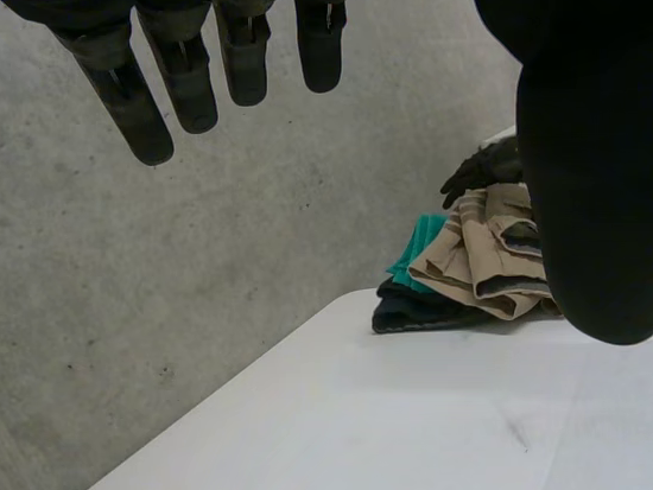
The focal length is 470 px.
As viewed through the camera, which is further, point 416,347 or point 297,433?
point 416,347

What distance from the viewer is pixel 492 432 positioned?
410mm

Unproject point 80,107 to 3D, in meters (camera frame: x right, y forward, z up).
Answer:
(-0.354, 0.679, 0.198)

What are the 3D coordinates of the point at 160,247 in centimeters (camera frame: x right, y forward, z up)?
(-25.9, 73.5, -0.4)

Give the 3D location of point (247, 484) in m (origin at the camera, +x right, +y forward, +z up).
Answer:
(-0.081, 0.471, -0.247)

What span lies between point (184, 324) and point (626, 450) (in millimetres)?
608

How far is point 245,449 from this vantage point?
541 millimetres

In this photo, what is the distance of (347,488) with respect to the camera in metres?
0.409

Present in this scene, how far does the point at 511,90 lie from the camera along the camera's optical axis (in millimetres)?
2131

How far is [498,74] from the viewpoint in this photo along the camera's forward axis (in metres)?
2.026

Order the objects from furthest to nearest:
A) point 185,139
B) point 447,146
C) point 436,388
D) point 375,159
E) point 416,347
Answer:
point 447,146, point 375,159, point 185,139, point 416,347, point 436,388

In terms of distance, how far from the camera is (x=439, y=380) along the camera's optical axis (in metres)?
0.528

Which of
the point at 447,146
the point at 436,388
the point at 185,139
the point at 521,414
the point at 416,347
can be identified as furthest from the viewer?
the point at 447,146

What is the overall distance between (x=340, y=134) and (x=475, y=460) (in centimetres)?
86.8

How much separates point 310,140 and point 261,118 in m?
0.139

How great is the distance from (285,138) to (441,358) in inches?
23.44

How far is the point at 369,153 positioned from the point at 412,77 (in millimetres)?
395

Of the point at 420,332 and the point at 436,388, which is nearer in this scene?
the point at 436,388

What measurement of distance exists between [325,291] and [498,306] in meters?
0.469

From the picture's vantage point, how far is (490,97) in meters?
1.920

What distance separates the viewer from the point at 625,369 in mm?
425

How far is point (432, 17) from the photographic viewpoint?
5.305 feet
